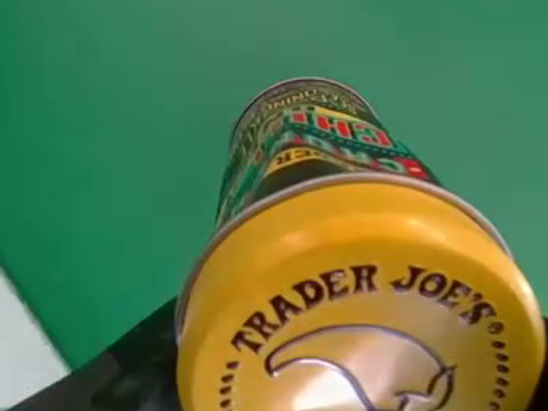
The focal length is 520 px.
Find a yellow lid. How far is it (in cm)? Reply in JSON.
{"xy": [363, 336], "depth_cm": 6.8}
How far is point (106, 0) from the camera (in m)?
0.202
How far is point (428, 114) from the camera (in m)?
0.198
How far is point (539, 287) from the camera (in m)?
0.204
